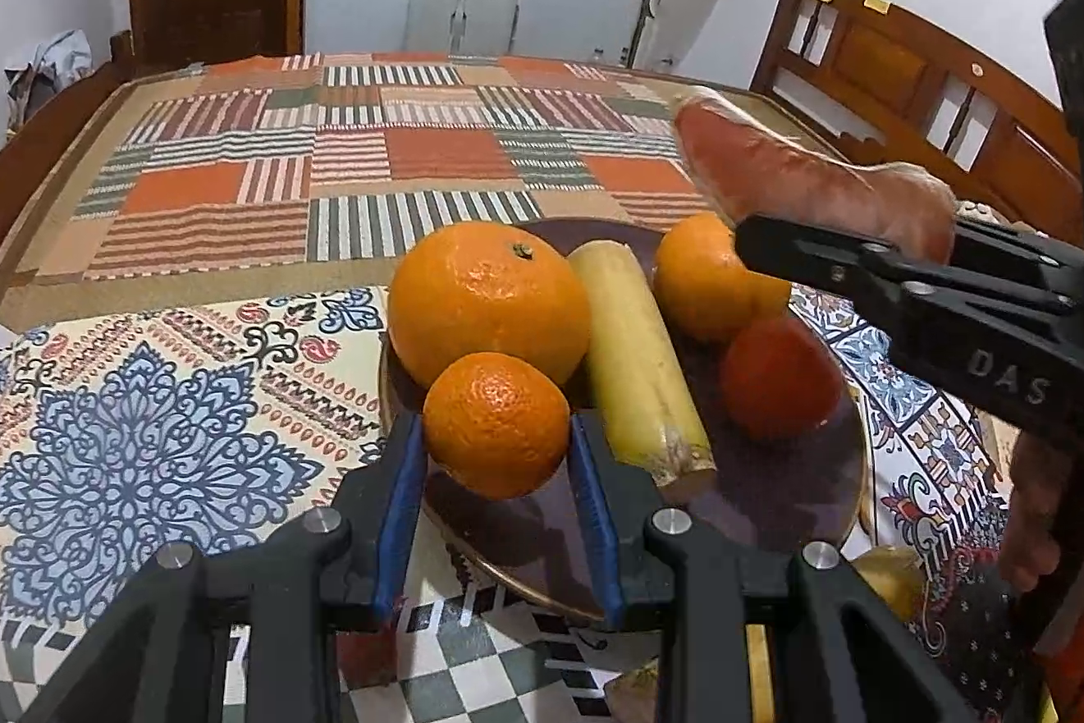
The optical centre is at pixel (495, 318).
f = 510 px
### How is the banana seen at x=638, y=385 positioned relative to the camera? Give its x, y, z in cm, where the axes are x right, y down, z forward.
(4.2, 2.7, 14.9)

